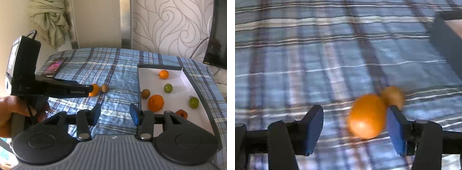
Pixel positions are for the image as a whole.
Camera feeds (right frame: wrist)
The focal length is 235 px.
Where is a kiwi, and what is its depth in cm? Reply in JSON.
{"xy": [393, 97], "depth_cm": 20.3}
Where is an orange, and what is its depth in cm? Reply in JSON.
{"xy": [368, 115], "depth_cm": 17.8}
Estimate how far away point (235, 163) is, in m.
0.064
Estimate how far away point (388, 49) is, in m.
0.280
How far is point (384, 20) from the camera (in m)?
0.329
